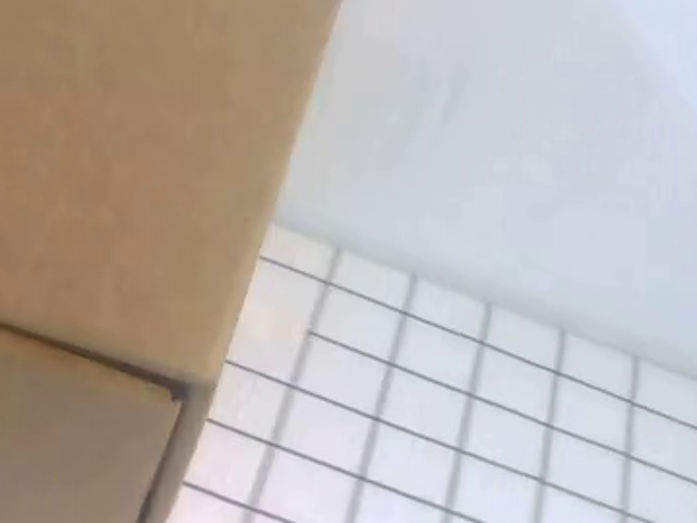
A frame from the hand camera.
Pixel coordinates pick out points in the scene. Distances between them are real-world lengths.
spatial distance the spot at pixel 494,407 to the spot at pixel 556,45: 20.5 centimeters
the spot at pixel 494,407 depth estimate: 65.3 centimeters
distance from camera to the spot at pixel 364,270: 69.4 centimeters
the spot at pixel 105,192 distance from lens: 25.3 centimeters
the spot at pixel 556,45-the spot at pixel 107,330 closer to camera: the spot at pixel 107,330
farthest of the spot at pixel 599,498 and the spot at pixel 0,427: the spot at pixel 599,498
